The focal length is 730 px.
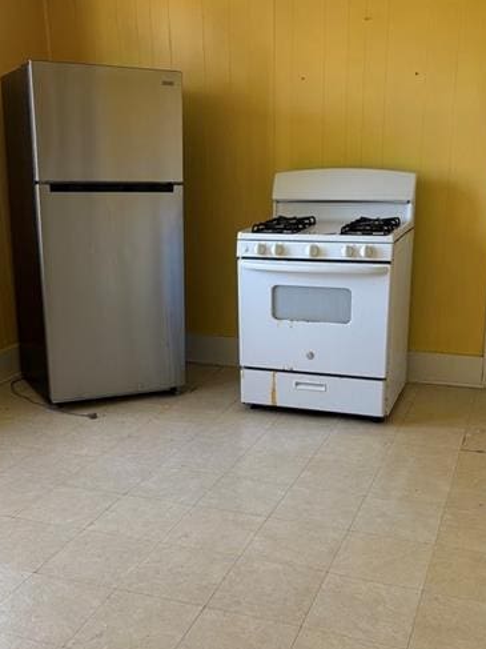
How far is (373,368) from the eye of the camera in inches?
130

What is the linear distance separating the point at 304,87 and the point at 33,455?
2.31 metres

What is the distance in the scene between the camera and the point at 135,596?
6.78 ft

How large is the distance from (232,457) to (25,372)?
1.57m

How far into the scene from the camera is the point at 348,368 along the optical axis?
11.0 feet

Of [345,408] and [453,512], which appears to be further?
[345,408]

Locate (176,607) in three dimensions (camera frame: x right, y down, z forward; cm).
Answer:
(-19, 80, 201)

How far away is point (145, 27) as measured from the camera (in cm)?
414

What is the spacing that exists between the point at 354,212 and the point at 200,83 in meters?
1.12

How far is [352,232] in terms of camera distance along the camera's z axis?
3.36 m

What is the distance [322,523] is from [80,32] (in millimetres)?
3180

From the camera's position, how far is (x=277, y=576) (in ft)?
7.08

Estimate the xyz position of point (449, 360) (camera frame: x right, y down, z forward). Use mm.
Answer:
(1105, 196, 3902)

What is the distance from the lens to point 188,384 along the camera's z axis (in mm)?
4034

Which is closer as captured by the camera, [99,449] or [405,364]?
[99,449]

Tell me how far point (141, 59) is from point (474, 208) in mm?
1990

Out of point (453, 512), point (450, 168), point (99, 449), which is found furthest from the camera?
point (450, 168)

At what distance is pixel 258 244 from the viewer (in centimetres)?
339

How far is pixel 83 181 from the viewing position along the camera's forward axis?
3.44m

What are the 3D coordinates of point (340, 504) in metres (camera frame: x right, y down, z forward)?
(0.35, 0.66, 2.61)

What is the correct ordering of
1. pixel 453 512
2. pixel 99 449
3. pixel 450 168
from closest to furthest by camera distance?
pixel 453 512 < pixel 99 449 < pixel 450 168

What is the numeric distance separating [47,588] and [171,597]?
0.38 metres

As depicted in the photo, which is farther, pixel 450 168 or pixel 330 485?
pixel 450 168
